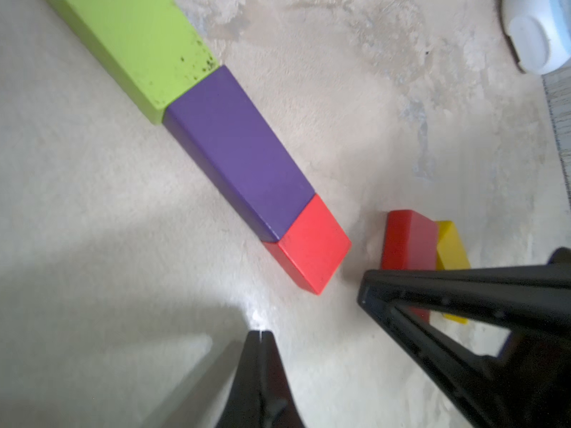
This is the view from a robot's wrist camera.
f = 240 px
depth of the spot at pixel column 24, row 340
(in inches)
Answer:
~2.5 inches
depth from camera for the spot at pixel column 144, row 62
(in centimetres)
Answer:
~7.2 centimetres
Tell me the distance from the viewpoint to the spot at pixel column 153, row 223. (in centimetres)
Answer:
~8.4 centimetres
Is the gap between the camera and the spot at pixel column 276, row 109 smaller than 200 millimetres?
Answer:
Yes
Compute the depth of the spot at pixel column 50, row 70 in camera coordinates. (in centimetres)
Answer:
~7.0 centimetres
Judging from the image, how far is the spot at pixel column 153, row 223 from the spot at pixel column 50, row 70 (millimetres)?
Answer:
~56 millimetres
